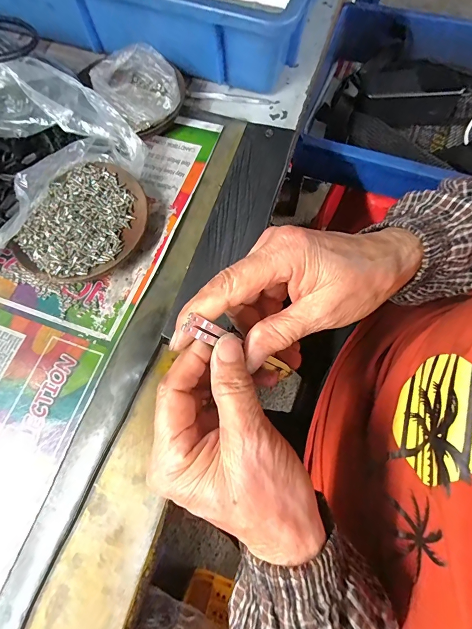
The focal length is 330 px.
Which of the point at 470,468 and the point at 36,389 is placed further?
the point at 36,389

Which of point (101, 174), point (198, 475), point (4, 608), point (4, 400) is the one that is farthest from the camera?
point (101, 174)

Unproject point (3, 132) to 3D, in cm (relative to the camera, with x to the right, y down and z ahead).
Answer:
(-20.9, -16.4, 29.4)

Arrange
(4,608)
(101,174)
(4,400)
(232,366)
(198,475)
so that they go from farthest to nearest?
1. (101,174)
2. (4,400)
3. (4,608)
4. (232,366)
5. (198,475)

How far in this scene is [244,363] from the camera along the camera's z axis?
0.180 meters

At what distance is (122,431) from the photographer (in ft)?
0.752

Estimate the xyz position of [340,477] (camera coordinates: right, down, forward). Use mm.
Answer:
(88, 137, 275)

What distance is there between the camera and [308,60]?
1.178 ft

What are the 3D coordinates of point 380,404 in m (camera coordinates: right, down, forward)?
(0.119, 0.075, 0.270)

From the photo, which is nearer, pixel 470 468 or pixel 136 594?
pixel 470 468

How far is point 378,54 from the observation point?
528mm

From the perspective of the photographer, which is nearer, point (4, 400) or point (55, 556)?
point (55, 556)

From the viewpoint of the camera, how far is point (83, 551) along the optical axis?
0.680 ft

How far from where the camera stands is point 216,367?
0.174 m

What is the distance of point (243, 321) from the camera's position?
200 millimetres

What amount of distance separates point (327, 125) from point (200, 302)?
0.439 metres

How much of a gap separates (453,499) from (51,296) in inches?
12.06

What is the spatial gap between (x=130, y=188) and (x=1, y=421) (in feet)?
0.694

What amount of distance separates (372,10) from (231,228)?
48.4cm

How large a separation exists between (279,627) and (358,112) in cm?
54.2

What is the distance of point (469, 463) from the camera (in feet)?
0.570

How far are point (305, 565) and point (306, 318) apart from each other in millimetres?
118

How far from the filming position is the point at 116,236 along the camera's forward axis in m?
0.276
